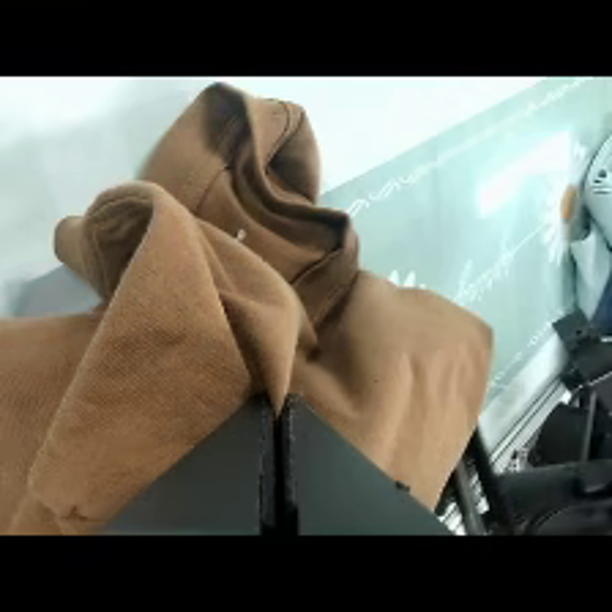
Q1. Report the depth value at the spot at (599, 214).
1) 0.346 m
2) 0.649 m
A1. 2

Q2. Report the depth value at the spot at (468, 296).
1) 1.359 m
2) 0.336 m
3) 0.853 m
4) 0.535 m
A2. 4

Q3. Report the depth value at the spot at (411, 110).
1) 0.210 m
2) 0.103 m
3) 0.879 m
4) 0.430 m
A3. 4

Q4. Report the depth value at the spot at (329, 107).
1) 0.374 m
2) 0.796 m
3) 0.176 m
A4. 1

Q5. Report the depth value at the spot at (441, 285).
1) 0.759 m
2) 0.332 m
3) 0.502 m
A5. 3

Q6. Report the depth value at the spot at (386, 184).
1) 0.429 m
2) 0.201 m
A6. 1

